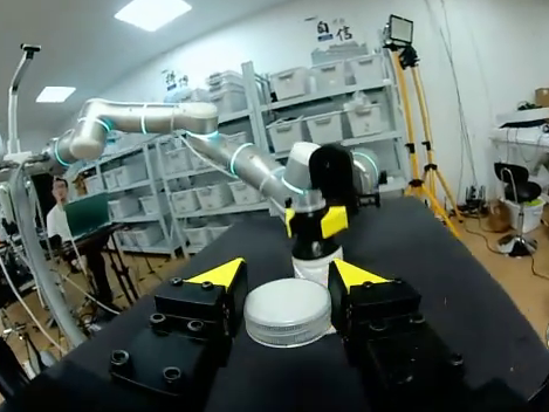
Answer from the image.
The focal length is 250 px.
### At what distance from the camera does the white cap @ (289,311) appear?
3.7 inches

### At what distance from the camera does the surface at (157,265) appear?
100.8 inches

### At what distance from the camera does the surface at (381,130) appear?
69.0 inches

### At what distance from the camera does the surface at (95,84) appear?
108.3 inches

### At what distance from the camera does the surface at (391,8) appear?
66.7 inches

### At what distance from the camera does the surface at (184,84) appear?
101.6 inches

